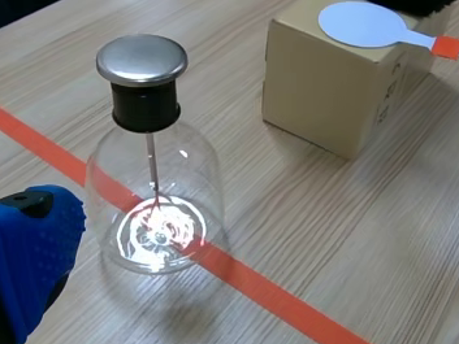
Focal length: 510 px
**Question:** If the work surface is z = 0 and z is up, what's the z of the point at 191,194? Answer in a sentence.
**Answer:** The point at 191,194 is 6.4 cm above the work surface.

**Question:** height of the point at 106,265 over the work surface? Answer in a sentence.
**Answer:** Measured up from the work surface, the point at 106,265 is at 0.0 cm.

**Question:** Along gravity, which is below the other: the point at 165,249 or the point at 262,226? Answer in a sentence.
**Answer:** The one that's lower is the point at 262,226.

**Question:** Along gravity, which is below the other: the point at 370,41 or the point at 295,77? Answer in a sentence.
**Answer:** The one that's lower is the point at 295,77.

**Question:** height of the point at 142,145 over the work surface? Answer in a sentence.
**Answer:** Relative to the work surface, the height of the point at 142,145 is 10.2 cm.

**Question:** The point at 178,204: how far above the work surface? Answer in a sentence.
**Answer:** The point at 178,204 is 5.9 cm above the work surface.

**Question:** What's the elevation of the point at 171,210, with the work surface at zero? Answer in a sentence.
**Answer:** Measured up from the work surface, the point at 171,210 is at 5.6 cm.

